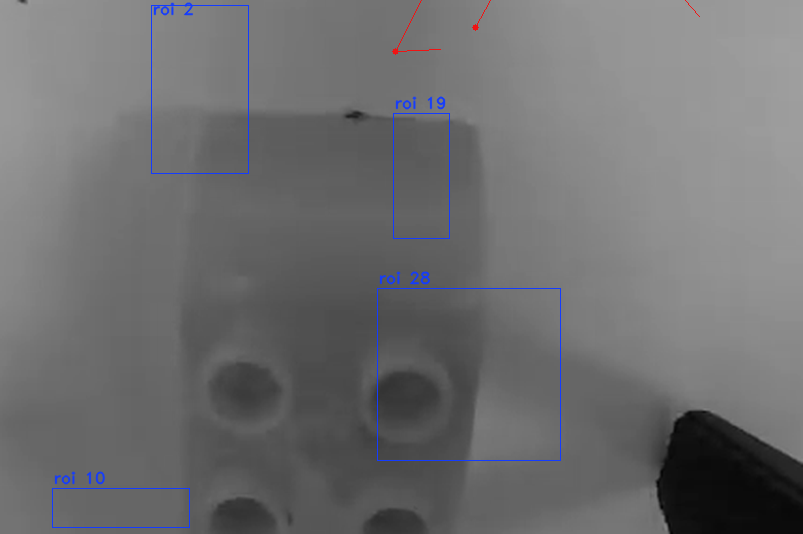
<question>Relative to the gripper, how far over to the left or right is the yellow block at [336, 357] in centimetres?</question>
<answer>0.2 right</answer>
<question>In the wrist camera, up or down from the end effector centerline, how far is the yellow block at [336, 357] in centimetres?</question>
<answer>2.4 up</answer>
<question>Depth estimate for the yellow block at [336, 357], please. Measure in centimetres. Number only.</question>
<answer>7.5</answer>
